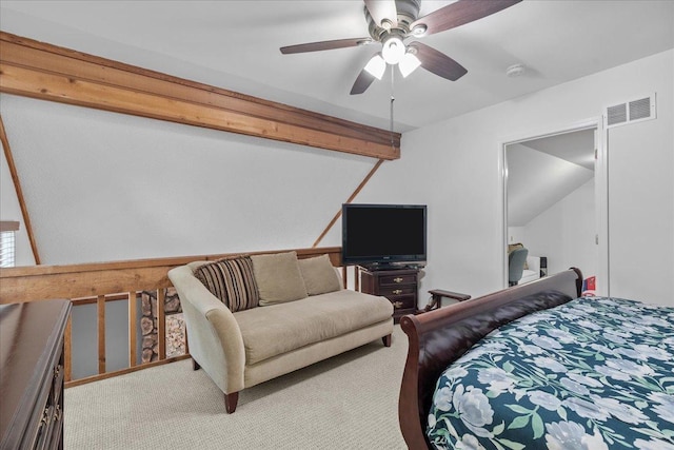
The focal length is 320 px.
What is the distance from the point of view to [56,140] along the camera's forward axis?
255cm

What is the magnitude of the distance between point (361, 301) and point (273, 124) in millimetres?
1961

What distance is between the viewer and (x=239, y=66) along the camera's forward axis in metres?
2.50

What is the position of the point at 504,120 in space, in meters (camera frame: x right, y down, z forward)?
(1.76, -1.09, 3.32)

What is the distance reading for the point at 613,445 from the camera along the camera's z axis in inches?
28.9

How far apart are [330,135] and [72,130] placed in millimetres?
2359

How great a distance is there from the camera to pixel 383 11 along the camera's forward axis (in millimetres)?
1523

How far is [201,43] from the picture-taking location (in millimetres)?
2172

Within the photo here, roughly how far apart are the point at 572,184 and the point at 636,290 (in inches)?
125

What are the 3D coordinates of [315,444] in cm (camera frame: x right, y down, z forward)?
(-12, 118, 170)

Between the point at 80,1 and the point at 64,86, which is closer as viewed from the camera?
the point at 80,1

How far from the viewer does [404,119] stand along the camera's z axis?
12.6 ft

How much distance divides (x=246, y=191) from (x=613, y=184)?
3.57m

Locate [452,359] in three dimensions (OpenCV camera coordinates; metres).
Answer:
(0.47, 0.54, 1.28)

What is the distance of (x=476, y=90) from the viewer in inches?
119

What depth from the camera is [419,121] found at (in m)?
3.94

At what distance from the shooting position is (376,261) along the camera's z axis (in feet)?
12.4

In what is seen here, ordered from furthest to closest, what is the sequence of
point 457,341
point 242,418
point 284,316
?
point 284,316, point 242,418, point 457,341

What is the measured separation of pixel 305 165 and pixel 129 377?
2738mm

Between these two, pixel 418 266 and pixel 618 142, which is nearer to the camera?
pixel 618 142

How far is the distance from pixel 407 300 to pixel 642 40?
9.81 feet

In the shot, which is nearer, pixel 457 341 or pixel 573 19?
pixel 457 341

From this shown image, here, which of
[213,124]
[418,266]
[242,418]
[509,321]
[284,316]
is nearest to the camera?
[509,321]
